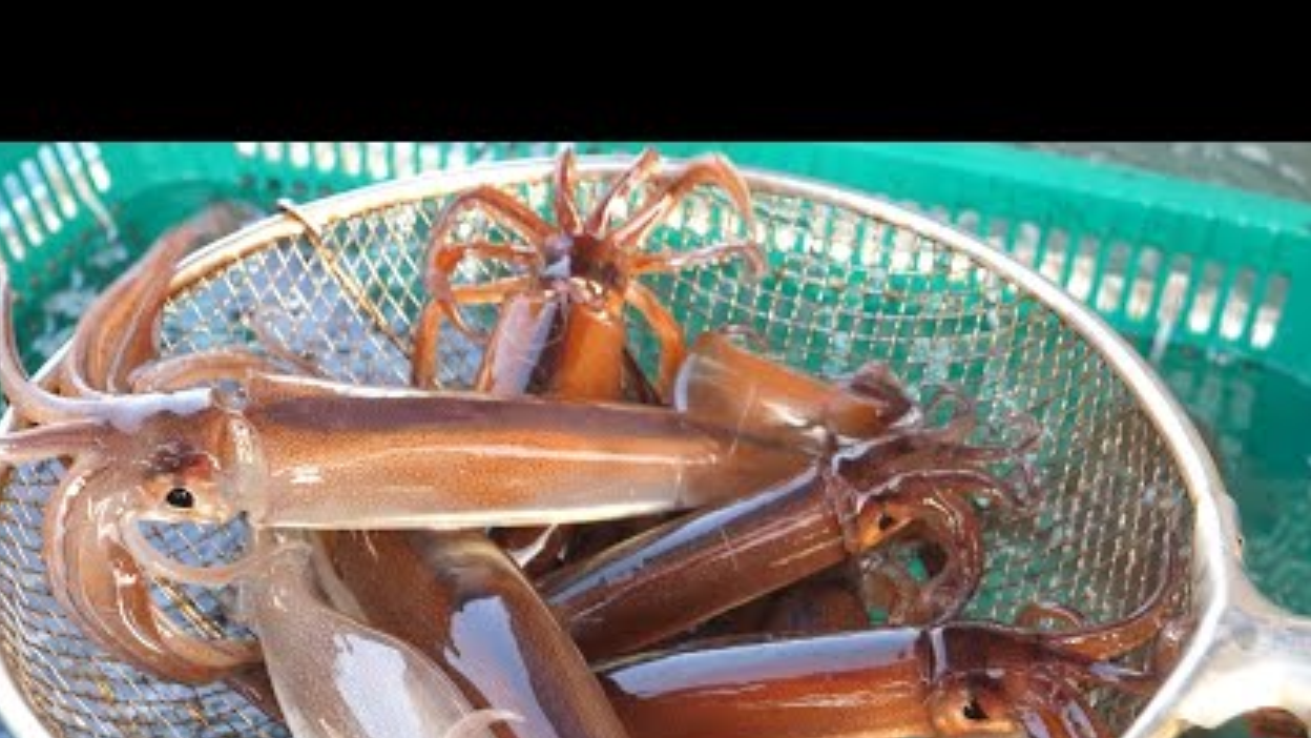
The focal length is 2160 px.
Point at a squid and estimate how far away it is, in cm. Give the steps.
Location: (909, 701)
Endpoints: (619, 714), (1155, 682)
Span in the image = √((1155 - 619)² + (714 - 682)²) = 537 px
Actual span ≈ 18.4 cm
Depth = focal length × actual span / span in the image = 2160 × 18.4 / 537 = 74.0 cm
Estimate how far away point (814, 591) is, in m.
0.834
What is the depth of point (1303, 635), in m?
0.650
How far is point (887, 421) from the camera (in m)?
0.864
